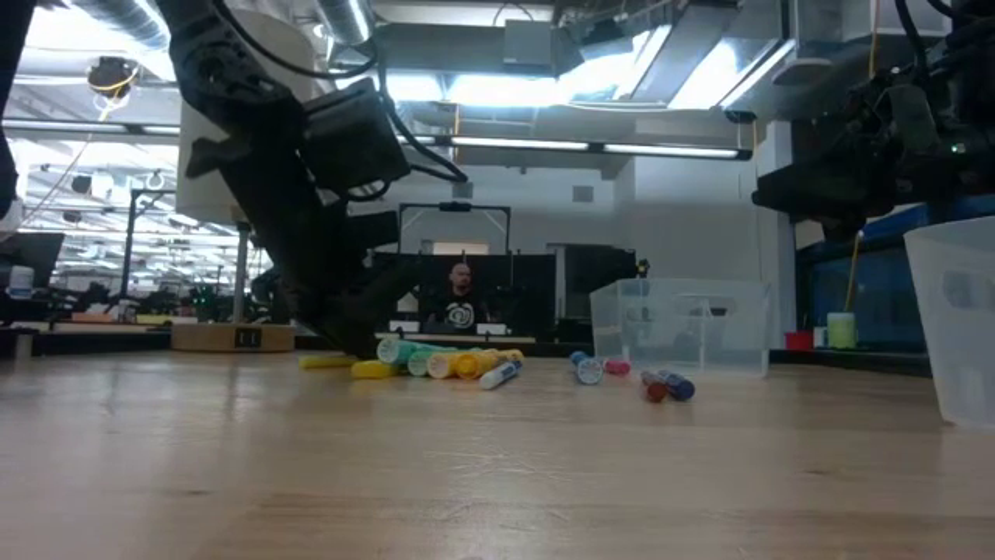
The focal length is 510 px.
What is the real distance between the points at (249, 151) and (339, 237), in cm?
9.2
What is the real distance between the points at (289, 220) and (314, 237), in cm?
2.2
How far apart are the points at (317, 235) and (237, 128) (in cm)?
10.0
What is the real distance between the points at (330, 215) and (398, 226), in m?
0.067
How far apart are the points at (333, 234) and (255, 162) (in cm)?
7.7
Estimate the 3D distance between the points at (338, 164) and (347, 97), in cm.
5.6
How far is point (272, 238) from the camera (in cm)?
37.1
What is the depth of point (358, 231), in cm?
42.0
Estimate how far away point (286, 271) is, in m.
0.394
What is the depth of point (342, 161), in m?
0.369
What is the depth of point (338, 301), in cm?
36.3
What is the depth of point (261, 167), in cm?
35.9
